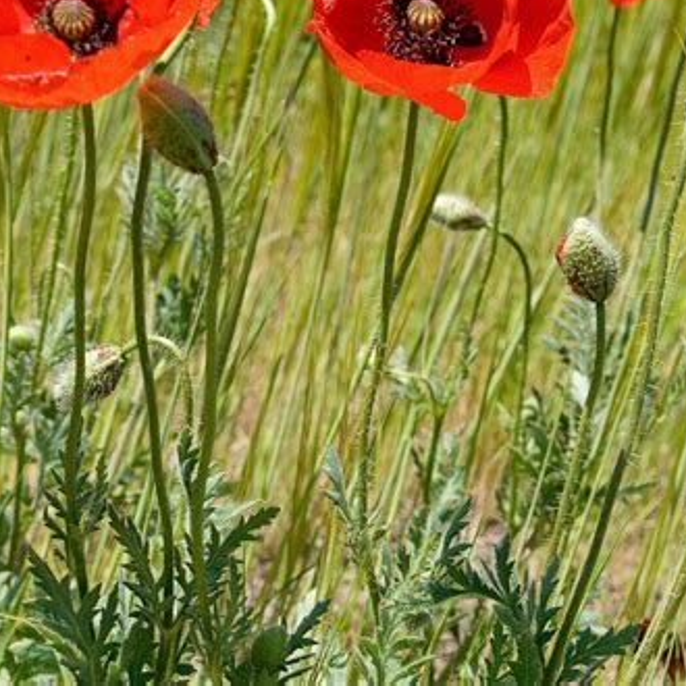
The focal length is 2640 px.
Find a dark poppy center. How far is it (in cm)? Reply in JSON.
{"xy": [427, 25], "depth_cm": 54.5}
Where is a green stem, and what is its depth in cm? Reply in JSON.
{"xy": [82, 354], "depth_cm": 48.8}
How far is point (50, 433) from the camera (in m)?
0.631
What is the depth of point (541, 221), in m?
0.851
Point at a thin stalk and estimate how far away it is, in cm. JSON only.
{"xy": [385, 335], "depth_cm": 52.6}
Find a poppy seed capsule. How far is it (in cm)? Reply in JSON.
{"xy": [177, 125], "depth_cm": 46.7}
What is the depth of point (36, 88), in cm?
45.8
